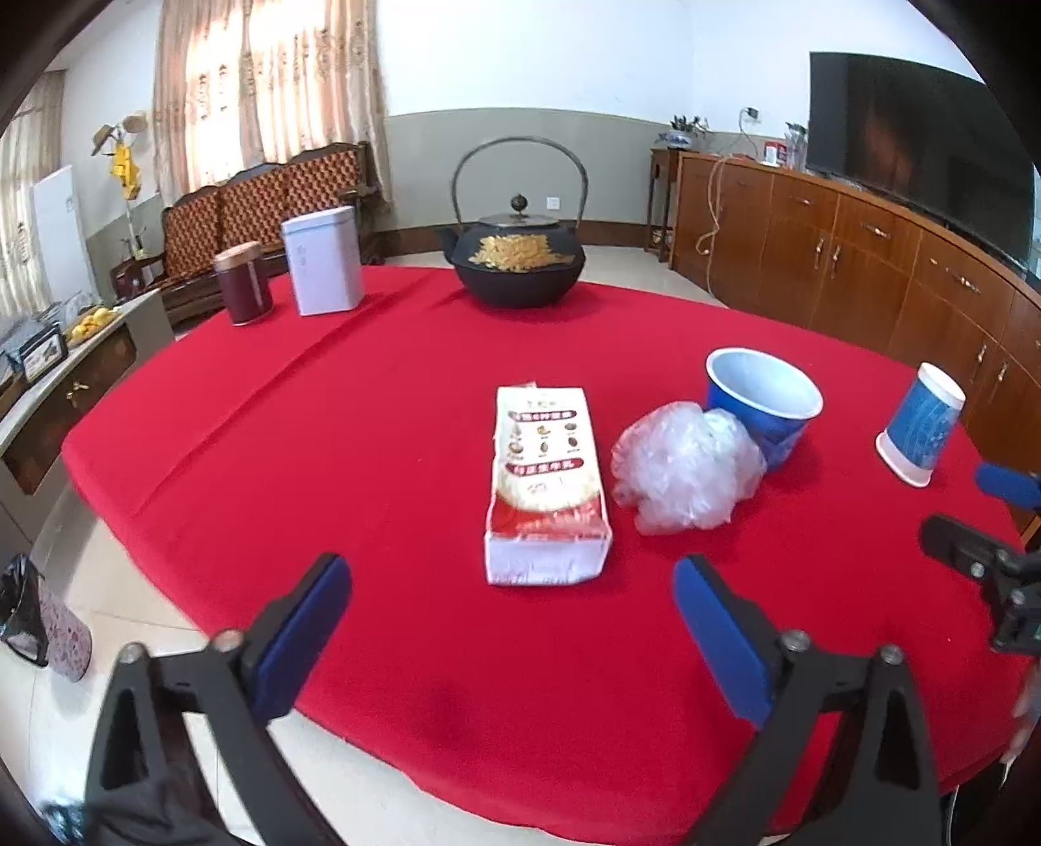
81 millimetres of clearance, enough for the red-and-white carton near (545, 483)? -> Yes
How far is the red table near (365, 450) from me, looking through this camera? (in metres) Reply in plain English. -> The camera is separated from the red table near (365, 450) by 0.241 metres.
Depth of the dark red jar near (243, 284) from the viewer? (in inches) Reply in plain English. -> The z-distance from the camera to the dark red jar near (243, 284) is 15.8 inches.
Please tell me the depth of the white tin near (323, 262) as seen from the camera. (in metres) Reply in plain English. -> The z-distance from the camera to the white tin near (323, 262) is 0.389 metres.
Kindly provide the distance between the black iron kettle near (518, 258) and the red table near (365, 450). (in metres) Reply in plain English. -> A string stretched from the black iron kettle near (518, 258) to the red table near (365, 450) would measure 0.238 metres.
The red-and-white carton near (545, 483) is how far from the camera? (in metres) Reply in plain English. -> From the lens, the red-and-white carton near (545, 483) is about 0.176 metres away.
